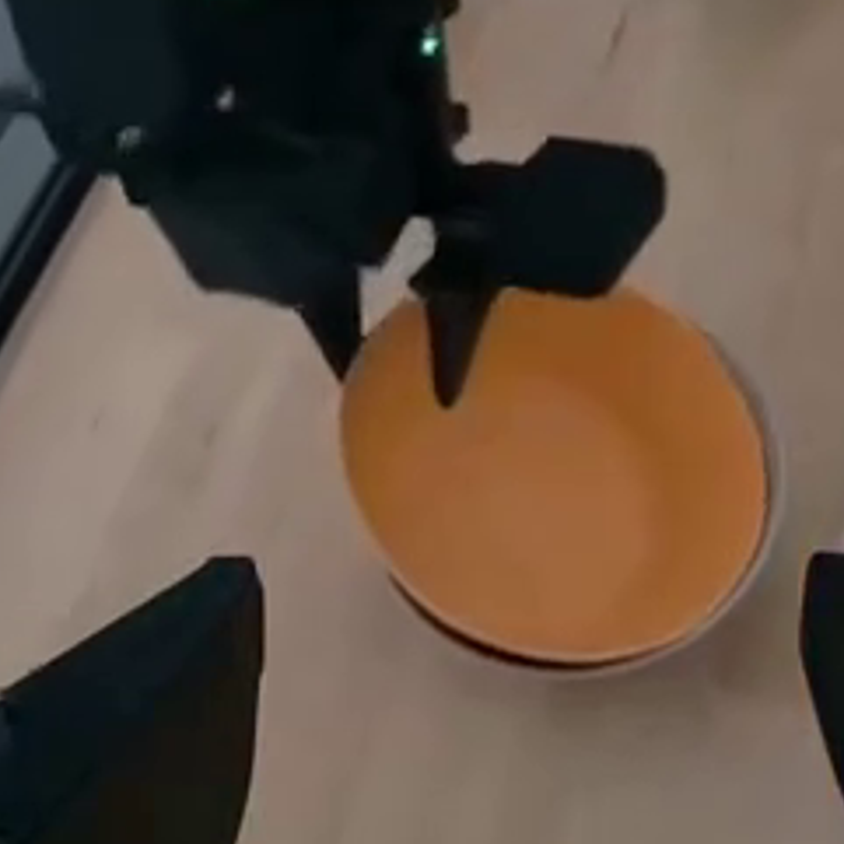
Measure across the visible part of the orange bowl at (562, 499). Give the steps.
True size ≈ 16.3 cm
Edges: (348, 478), (765, 478)
Apparent size = 765 − 348 = 417 px
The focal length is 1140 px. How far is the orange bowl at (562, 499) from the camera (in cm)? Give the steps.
Depth = focal length × true size / apparent size = 1140 × 16.3 / 417 = 44.6 cm
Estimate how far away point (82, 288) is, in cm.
67.4
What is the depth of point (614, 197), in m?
0.34
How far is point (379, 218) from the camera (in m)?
0.34
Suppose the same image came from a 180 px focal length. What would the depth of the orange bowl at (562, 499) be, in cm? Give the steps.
Depth = focal length × true size / apparent size = 180 × 16.3 / 417 = 7.0 cm
